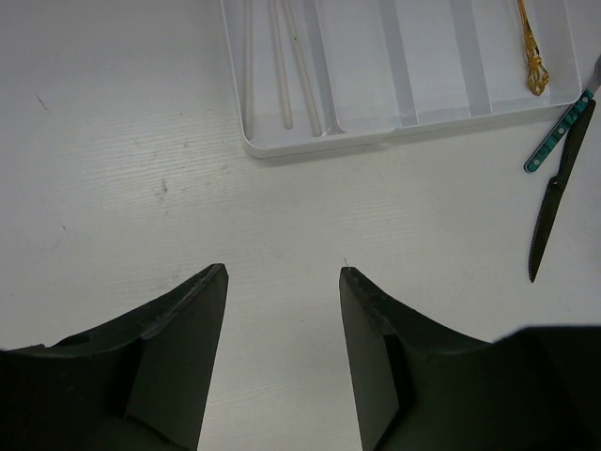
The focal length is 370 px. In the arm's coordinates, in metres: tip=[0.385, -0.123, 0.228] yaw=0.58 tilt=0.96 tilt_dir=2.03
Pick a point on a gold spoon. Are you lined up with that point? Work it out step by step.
Gold spoon: at (537, 72)
Going straight down, the gripper lands at: (253, 263)
Error right in the picture ≈ 0.299 m
Error up in the picture ≈ 0.206 m
Picture right, in the arm's axes = (cos(yaw), sin(yaw)) = (cos(0.58), sin(0.58)) = (0.836, 0.548)
Picture up, in the arm's axes = (-sin(yaw), cos(yaw)) = (-0.548, 0.836)
Move = error right × picture right + error up × picture up = 0.299 × (0.836, 0.548) + 0.206 × (-0.548, 0.836) = (0.137, 0.336) m
New position = tip + move = (0.385, -0.123) + (0.137, 0.336) = (0.522, 0.213) m
Length of the move = √(0.137² + 0.336²) = 0.363 m
Lined up (within 0.02 m)? 0.363 ≥ 0.02, so no
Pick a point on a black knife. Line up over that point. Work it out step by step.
Black knife: at (558, 183)
Going straight down, the gripper lands at: (253, 263)
Error right in the picture ≈ 0.330 m
Error up in the picture ≈ 0.088 m
Picture right, in the arm's axes = (cos(yaw), sin(yaw)) = (cos(0.58), sin(0.58)) = (0.836, 0.548)
Picture up, in the arm's axes = (-sin(yaw), cos(yaw)) = (-0.548, 0.836)
Move = error right × picture right + error up × picture up = 0.330 × (0.836, 0.548) + 0.088 × (-0.548, 0.836) = (0.228, 0.254) m
New position = tip + move = (0.385, -0.123) + (0.228, 0.254) = (0.613, 0.131) m
Length of the move = √(0.228² + 0.254²) = 0.341 m
Lined up before moving (within 0.02 m)? 0.341 ≥ 0.02, so no
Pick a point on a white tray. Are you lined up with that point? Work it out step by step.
White tray: at (397, 68)
Going straight down, the gripper lands at: (253, 263)
Error right in the picture ≈ 0.142 m
Error up in the picture ≈ 0.200 m
Picture right, in the arm's axes = (cos(yaw), sin(yaw)) = (cos(0.58), sin(0.58)) = (0.836, 0.548)
Picture up, in the arm's axes = (-sin(yaw), cos(yaw)) = (-0.548, 0.836)
Move = error right × picture right + error up × picture up = 0.142 × (0.836, 0.548) + 0.200 × (-0.548, 0.836) = (0.009, 0.245) m
New position = tip + move = (0.385, -0.123) + (0.009, 0.245) = (0.394, 0.122) m
Length of the move = √(0.009² + 0.245²) = 0.245 m
Lined up (within 0.02 m)? 0.245 ≥ 0.02, so no
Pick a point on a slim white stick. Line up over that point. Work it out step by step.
Slim white stick: at (303, 74)
Going straight down, the gripper lands at: (253, 263)
Error right in the picture ≈ 0.044 m
Error up in the picture ≈ 0.184 m
Picture right, in the arm's axes = (cos(yaw), sin(yaw)) = (cos(0.58), sin(0.58)) = (0.836, 0.548)
Picture up, in the arm's axes = (-sin(yaw), cos(yaw)) = (-0.548, 0.836)
Move = error right × picture right + error up × picture up = 0.044 × (0.836, 0.548) + 0.184 × (-0.548, 0.836) = (-0.064, 0.178) m
New position = tip + move = (0.385, -0.123) + (-0.064, 0.178) = (0.321, 0.055) m
Length of the move = √((-0.064)² + 0.178²) = 0.189 m
Lined up before moving (within 0.02 m)? 0.189 ≥ 0.02, so no
